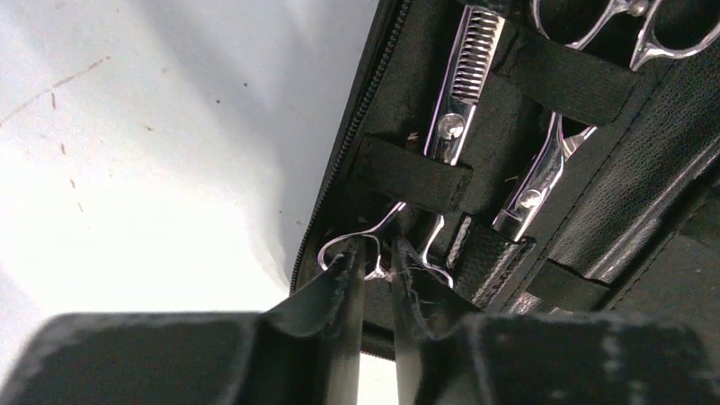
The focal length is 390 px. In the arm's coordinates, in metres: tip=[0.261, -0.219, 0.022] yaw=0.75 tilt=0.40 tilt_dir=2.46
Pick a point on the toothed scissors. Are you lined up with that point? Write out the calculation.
Toothed scissors: pixel (465, 66)
Spot straight below the gripper: (377, 242)
Error right in the image ≈ 0.028 m
Error up in the image ≈ 0.067 m
Image right, in the arm's axes = (cos(yaw), sin(yaw)) = (cos(0.75), sin(0.75)) = (0.732, 0.682)
Image up, in the arm's axes = (-sin(yaw), cos(yaw)) = (-0.682, 0.732)
Move = error right × image right + error up × image up = 0.028 × (0.732, 0.682) + 0.067 × (-0.682, 0.732) = (-0.025, 0.068) m
Target = tip + move = (0.261, -0.219) + (-0.025, 0.068) = (0.236, -0.151) m
Distance to move = √((-0.025)² + 0.068²) = 0.072 m
Lined up (within 0.02 m)? 0.072 ≥ 0.02, so no
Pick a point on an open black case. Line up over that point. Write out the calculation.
Open black case: pixel (662, 160)
Spot straight below the gripper: (377, 242)
Error right in the image ≈ 0.096 m
Error up in the image ≈ 0.038 m
Image right, in the arm's axes = (cos(yaw), sin(yaw)) = (cos(0.75), sin(0.75)) = (0.732, 0.682)
Image up, in the arm's axes = (-sin(yaw), cos(yaw)) = (-0.682, 0.732)
Move = error right × image right + error up × image up = 0.096 × (0.732, 0.682) + 0.038 × (-0.682, 0.732) = (0.044, 0.093) m
Target = tip + move = (0.261, -0.219) + (0.044, 0.093) = (0.305, -0.126) m
Distance to move = √(0.044² + 0.093²) = 0.103 m
Lined up already (within 0.02 m)? 0.103 ≥ 0.02, so no
